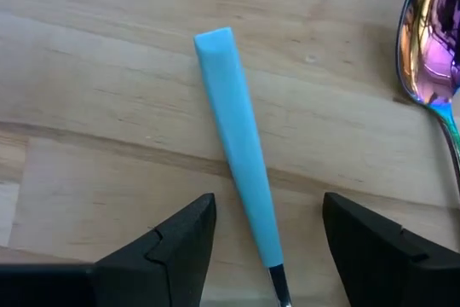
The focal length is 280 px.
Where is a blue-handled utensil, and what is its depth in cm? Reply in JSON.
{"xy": [236, 146], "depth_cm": 9.8}
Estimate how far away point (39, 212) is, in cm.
10.5
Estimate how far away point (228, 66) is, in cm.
9.5
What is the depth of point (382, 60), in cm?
10.8
